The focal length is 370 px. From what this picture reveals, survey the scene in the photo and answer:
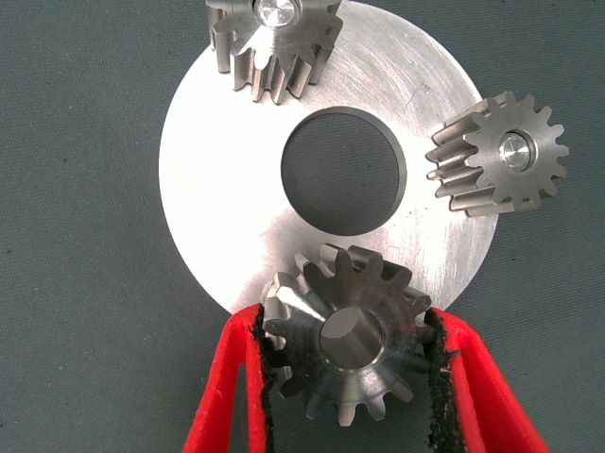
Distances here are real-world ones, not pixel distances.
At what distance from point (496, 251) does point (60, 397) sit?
0.170m

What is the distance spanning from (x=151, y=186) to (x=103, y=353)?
0.194ft

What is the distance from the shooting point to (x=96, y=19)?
4.98 inches

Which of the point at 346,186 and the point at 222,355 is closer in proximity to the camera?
the point at 222,355

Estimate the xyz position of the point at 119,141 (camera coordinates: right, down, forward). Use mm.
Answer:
(-66, -31, 126)

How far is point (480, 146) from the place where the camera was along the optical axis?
0.118m

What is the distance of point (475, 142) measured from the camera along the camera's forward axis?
0.117 meters

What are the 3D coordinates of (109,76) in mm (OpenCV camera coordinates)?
(-69, -53, 126)

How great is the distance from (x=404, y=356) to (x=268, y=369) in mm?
32

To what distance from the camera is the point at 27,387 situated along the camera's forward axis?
0.118m

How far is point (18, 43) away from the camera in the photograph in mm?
122

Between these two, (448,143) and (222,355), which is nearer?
(222,355)

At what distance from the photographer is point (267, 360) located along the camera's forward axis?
84 millimetres

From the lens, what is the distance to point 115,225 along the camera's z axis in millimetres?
125

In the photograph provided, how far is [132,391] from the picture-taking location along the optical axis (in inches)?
4.88

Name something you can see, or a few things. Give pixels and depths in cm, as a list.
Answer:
- shiny round disc (227, 189): 12.7 cm

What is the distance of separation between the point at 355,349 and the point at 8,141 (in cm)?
12.9

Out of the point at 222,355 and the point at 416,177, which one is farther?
the point at 416,177
